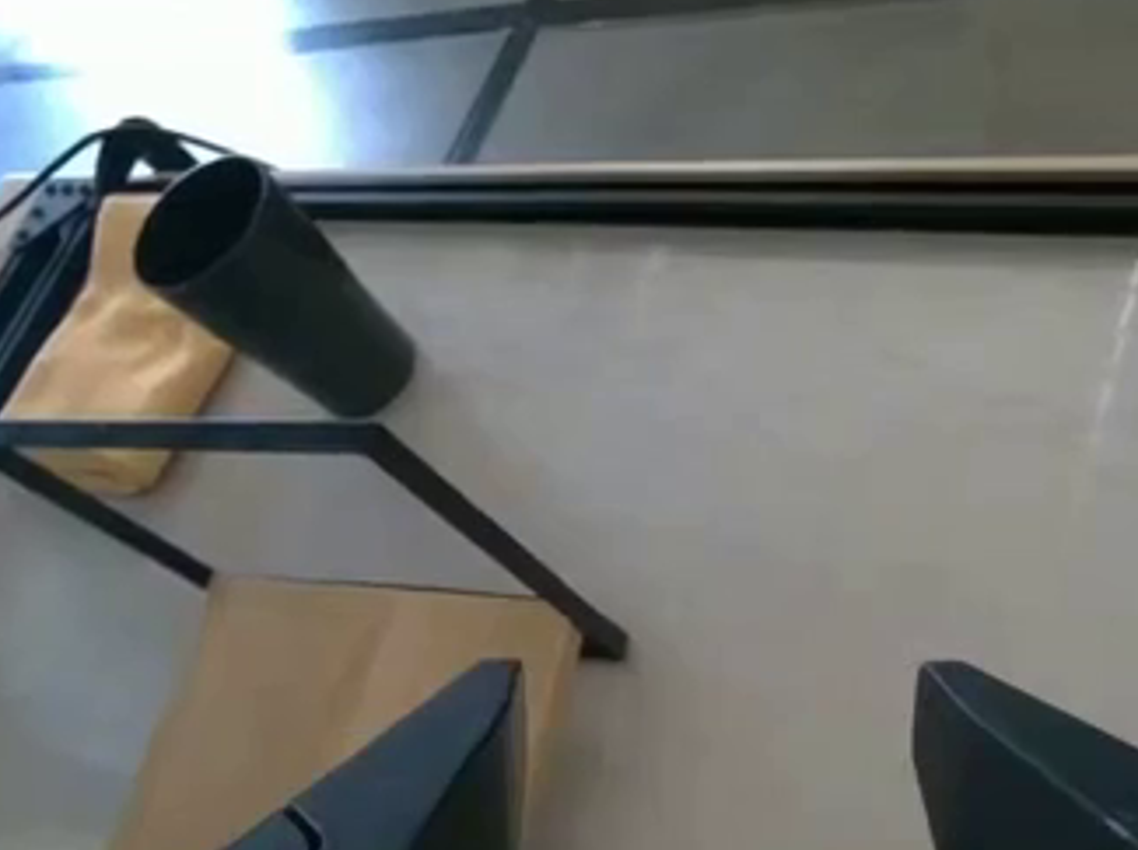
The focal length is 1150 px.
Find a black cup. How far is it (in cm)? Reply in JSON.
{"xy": [239, 260], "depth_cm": 49.3}
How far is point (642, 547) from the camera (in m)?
0.495
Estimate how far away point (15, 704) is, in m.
0.617
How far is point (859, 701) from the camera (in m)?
0.426
